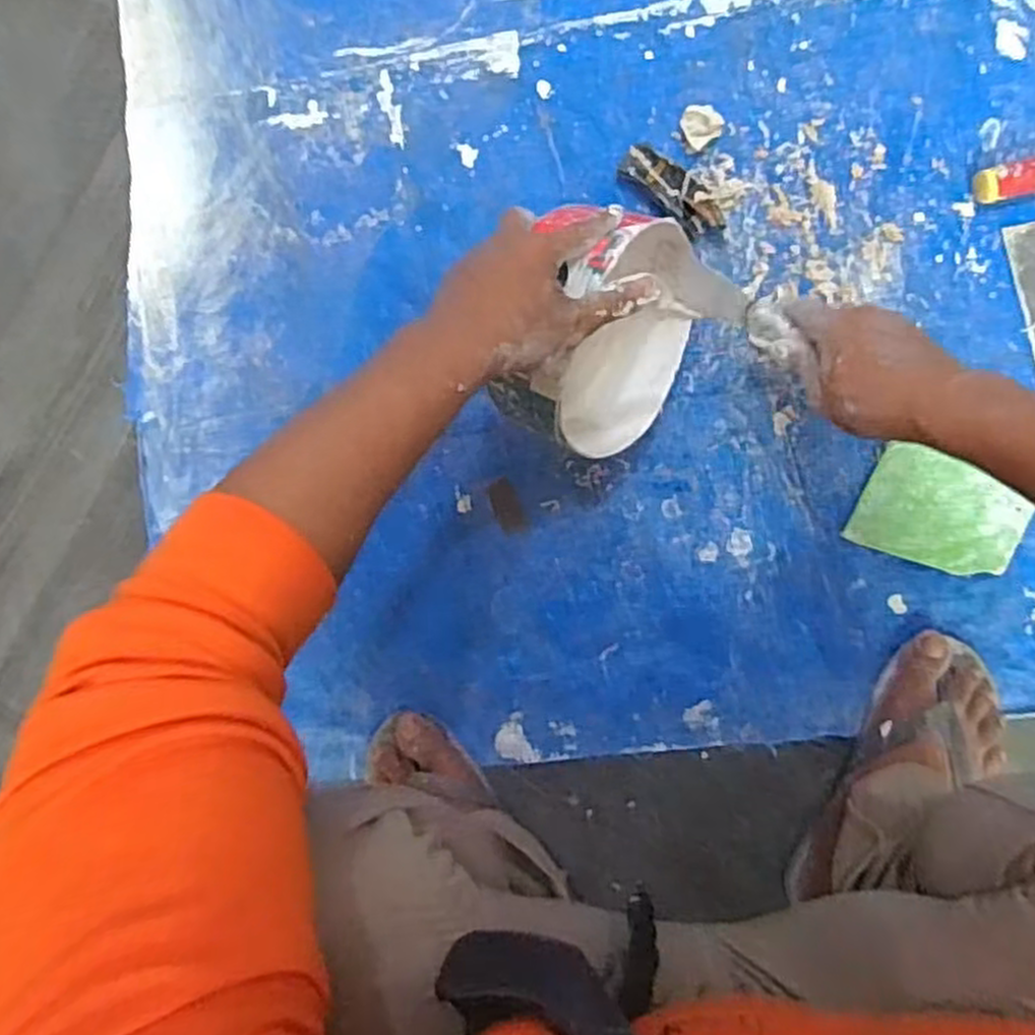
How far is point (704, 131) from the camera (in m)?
0.693
